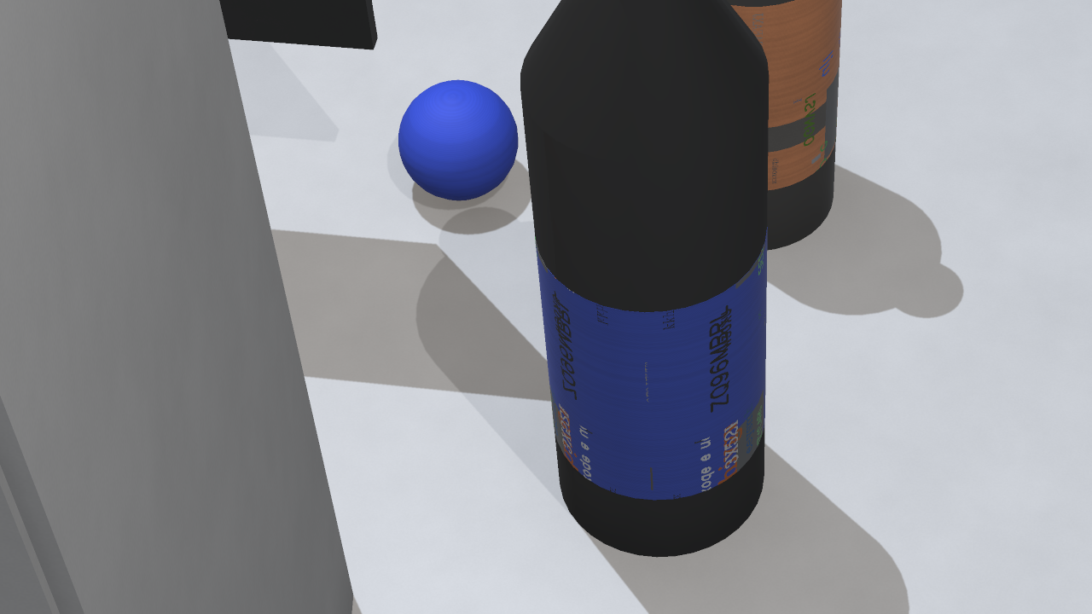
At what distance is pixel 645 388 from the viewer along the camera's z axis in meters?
0.868

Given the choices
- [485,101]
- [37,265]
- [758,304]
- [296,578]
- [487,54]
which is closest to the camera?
[37,265]

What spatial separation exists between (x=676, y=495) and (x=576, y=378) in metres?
0.073

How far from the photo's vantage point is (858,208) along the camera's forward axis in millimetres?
1076

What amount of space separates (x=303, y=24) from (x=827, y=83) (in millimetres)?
232

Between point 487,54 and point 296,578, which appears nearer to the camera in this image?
point 296,578

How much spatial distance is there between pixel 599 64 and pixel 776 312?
29.3 cm

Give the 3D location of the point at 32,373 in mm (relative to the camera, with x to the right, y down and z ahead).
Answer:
(-110, 14, 489)

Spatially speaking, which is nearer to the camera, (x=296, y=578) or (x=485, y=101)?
(x=296, y=578)

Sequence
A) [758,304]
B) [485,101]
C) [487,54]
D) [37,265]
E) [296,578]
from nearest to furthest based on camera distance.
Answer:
1. [37,265]
2. [296,578]
3. [758,304]
4. [485,101]
5. [487,54]

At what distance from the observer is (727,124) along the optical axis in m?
0.781

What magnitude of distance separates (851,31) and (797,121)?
169 mm

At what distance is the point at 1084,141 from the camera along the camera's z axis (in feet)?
3.594

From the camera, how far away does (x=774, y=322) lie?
3.386ft

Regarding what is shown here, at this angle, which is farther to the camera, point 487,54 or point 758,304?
point 487,54

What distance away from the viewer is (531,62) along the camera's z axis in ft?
2.627

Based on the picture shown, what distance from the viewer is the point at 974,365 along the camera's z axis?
1.008m

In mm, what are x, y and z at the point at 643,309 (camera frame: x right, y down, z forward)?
(36, 1, 834)

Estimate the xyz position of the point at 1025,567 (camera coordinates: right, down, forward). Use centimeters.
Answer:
(19.7, 10.7, 93.6)

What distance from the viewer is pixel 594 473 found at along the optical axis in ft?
3.029

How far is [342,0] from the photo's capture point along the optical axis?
3.235 ft

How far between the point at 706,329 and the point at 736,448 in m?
0.085

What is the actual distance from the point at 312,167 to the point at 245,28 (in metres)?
0.123
